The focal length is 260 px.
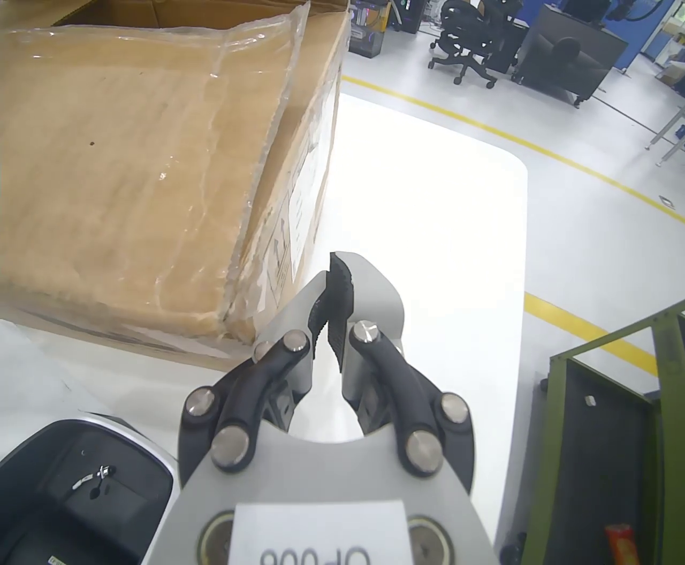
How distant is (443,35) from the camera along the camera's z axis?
224.9 centimetres

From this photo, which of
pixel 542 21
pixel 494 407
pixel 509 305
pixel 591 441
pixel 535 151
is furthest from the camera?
pixel 542 21

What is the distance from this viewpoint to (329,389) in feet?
0.71

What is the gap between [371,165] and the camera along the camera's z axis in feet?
1.25

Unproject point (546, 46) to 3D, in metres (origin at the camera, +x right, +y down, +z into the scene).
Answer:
(2.137, -2.268, 2.169)

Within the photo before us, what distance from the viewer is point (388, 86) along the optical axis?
6.633 feet

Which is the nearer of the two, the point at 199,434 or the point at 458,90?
the point at 199,434

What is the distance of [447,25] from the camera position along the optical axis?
85.50 inches

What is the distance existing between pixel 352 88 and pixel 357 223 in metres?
2.16

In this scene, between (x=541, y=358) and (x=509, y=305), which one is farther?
(x=541, y=358)

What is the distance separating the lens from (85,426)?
463mm

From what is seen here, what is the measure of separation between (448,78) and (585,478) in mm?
3010

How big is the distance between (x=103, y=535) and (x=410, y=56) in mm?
3652

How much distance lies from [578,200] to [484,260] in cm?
188.6

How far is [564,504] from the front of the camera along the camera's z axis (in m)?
0.57

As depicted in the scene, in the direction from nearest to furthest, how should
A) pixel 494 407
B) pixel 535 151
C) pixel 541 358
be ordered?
1. pixel 494 407
2. pixel 541 358
3. pixel 535 151

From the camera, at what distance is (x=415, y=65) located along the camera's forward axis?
7.824 ft

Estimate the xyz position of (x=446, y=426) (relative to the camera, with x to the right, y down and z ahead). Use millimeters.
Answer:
(31, 39, 66)

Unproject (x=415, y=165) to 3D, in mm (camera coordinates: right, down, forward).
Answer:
(136, -176, 394)

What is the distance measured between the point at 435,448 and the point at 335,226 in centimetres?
27.3

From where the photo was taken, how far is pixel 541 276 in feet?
3.73

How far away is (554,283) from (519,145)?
122.8 centimetres

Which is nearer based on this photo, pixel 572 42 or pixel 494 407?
pixel 494 407
